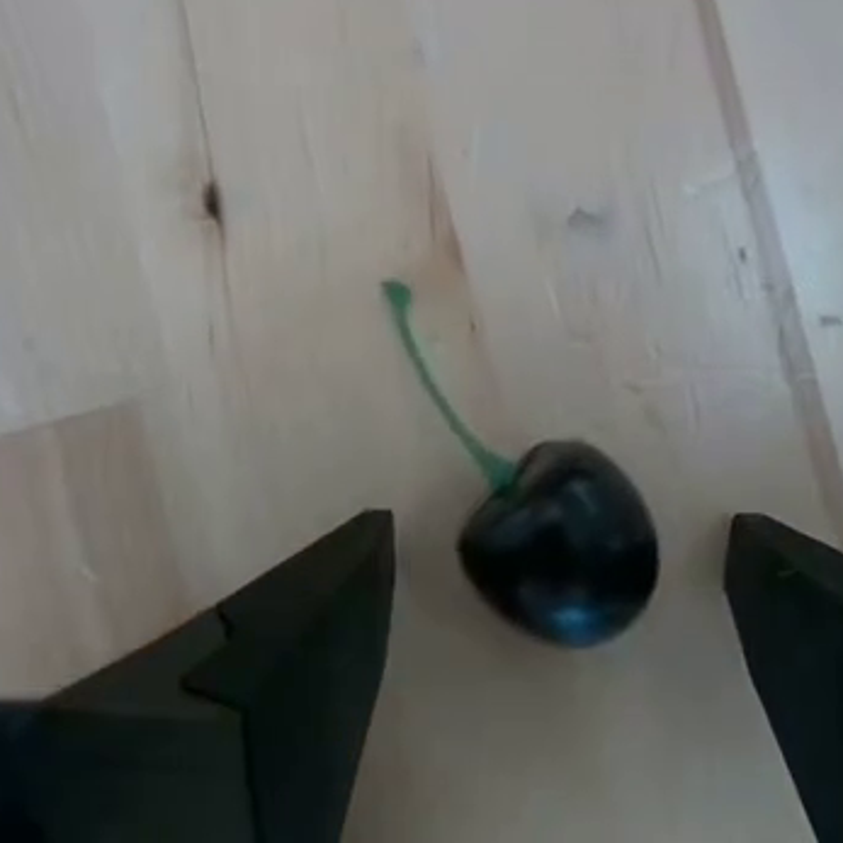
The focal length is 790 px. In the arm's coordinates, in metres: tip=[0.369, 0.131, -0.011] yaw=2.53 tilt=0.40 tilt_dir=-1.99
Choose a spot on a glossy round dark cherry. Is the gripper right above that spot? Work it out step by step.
Glossy round dark cherry: at (557, 547)
Where the gripper would land: (566, 544)
Error right in the picture ≈ -0.001 m
Error up in the picture ≈ 0.001 m
Picture right, in the arm's axes = (cos(yaw), sin(yaw)) = (cos(2.53), sin(2.53)) = (-0.819, 0.574)
Picture up, in the arm's axes = (-sin(yaw), cos(yaw)) = (-0.574, -0.819)
Move = error right × picture right + error up × picture up = -0.001 × (-0.819, 0.574) + 0.001 × (-0.574, -0.819) = (0.000, -0.001) m
New position = tip + move = (0.369, 0.131) + (0.000, -0.001) = (0.369, 0.130) m
Distance to move = √(0.000² + (-0.001)²) = 0.001 m
Lined up (within 0.02 m)? 0.001 < 0.02, so yes
